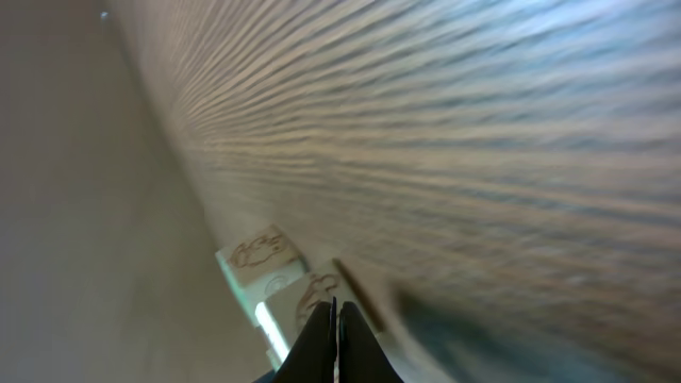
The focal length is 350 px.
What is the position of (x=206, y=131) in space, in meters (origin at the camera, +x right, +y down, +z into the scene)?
(-0.081, -0.037, 0.213)

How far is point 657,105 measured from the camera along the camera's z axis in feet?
0.107

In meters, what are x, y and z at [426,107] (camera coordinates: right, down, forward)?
(0.015, -0.014, 0.057)

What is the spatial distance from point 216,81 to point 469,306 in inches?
5.29

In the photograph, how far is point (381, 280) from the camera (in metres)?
0.099

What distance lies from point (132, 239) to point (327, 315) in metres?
0.486

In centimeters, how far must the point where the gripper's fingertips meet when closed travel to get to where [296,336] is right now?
1.9

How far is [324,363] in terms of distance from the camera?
62mm

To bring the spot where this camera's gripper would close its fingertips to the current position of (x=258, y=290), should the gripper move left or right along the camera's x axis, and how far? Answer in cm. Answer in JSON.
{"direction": "left", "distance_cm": 3.4}

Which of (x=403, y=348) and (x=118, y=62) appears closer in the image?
(x=403, y=348)

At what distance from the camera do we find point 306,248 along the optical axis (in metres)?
0.145

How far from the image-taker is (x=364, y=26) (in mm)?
60

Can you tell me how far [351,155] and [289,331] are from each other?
60mm

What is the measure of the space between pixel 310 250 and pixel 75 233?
0.451m

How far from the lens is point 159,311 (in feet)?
1.637

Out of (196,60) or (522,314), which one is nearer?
(522,314)

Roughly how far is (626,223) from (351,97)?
5.1cm

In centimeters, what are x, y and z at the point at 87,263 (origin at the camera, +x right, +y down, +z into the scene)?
(-33.2, 9.7, 45.5)

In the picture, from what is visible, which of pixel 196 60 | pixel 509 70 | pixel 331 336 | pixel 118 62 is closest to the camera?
pixel 509 70

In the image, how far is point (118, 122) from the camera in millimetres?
455

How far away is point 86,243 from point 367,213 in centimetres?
50.2

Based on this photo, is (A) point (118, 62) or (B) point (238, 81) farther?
(A) point (118, 62)

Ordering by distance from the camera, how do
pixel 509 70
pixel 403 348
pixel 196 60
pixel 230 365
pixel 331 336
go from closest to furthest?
pixel 509 70
pixel 331 336
pixel 403 348
pixel 196 60
pixel 230 365

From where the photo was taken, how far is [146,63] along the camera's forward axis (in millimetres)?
307

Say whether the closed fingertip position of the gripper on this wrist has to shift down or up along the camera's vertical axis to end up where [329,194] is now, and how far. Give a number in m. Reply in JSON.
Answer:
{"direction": "up", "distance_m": 0.034}

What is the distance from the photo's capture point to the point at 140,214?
0.478 metres

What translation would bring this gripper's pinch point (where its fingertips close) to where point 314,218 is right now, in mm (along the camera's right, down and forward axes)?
(-8, -25, 27)
